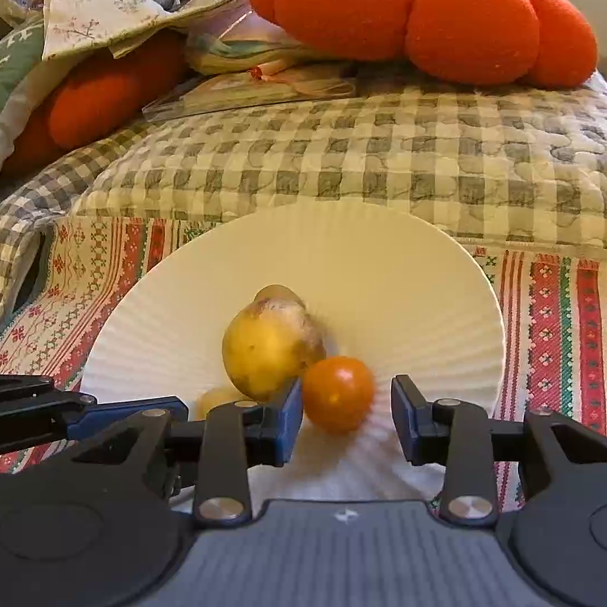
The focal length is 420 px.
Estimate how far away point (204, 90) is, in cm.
43.7
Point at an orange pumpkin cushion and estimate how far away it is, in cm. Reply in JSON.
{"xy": [427, 9], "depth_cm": 27.6}
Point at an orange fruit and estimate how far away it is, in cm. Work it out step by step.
Location: (338, 394)
Opposite edges: (339, 356), (339, 434)
Size in the image = 434 − 356 = 78 px
Real size ≈ 3.4 cm
Distance = focal length × real size ÷ size in the image = 420 × 3.4 ÷ 78 = 18.3 cm
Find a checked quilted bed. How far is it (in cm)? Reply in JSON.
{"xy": [404, 151], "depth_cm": 27.0}
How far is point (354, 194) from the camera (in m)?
0.271
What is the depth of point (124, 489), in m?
0.056
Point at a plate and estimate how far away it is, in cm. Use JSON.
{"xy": [404, 288], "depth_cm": 22.2}
